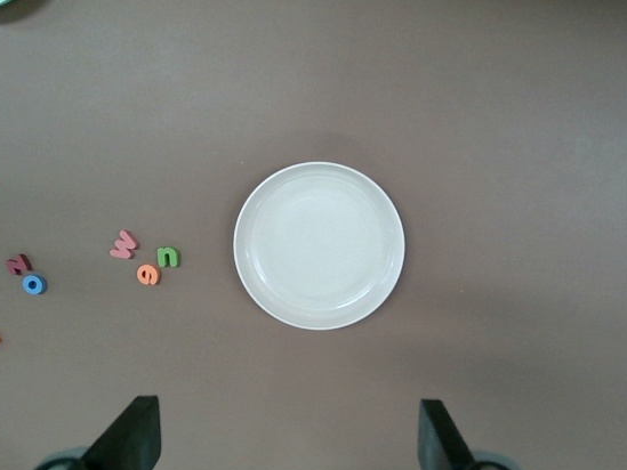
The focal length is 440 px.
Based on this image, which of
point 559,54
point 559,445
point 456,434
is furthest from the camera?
point 559,445

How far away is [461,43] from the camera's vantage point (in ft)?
1.612

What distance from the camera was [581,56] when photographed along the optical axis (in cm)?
48.5

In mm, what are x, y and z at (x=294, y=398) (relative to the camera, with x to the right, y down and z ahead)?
(-25, 214, 570)

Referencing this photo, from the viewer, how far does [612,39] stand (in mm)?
481

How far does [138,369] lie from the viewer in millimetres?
578

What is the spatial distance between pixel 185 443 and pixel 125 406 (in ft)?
0.312

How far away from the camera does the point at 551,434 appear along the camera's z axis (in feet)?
1.819

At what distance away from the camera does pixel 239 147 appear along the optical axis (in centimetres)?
52.5

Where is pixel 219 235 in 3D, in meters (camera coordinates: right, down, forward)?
(-0.114, 0.001, 0.543)

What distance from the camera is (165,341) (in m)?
0.569

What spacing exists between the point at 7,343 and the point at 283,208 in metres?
0.414

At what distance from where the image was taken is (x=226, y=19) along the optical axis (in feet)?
1.653

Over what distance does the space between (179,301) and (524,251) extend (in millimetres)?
428

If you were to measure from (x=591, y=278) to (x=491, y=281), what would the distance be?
0.391ft

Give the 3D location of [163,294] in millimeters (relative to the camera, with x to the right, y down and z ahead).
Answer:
(-189, 76, 560)

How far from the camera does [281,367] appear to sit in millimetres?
565

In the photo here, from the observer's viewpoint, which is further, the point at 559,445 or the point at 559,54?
the point at 559,445

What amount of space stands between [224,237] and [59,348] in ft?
0.889

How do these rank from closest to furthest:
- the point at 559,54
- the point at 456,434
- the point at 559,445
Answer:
the point at 456,434
the point at 559,54
the point at 559,445

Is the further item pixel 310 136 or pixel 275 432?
pixel 275 432

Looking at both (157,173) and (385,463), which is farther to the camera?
(385,463)

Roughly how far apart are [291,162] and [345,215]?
8.8 cm
